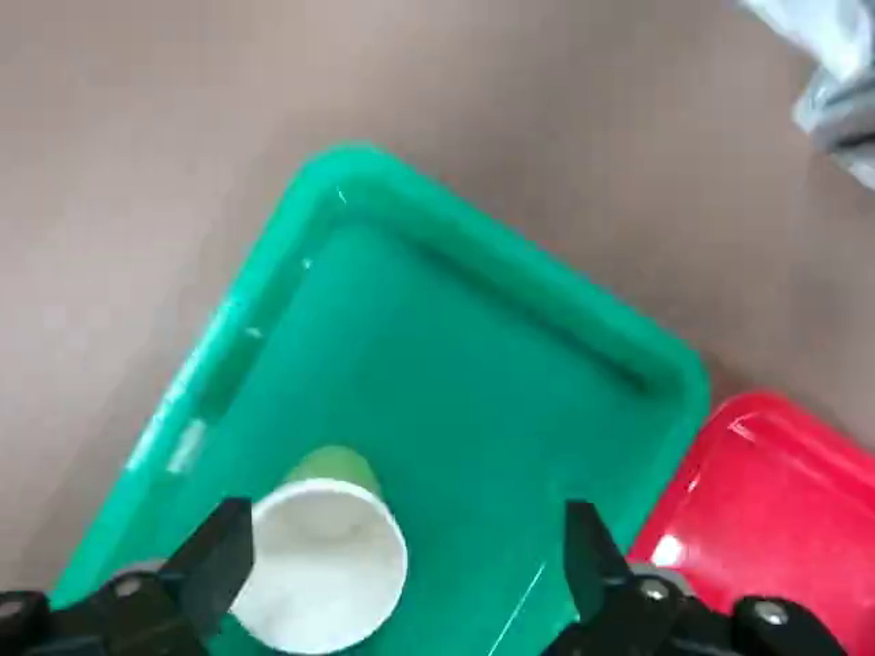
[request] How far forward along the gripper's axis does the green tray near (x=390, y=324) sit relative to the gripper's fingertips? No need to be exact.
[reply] 16 cm
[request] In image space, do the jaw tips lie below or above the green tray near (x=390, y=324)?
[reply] below
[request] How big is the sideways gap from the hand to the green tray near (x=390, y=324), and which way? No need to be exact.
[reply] left 2 cm
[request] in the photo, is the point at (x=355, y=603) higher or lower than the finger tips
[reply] lower
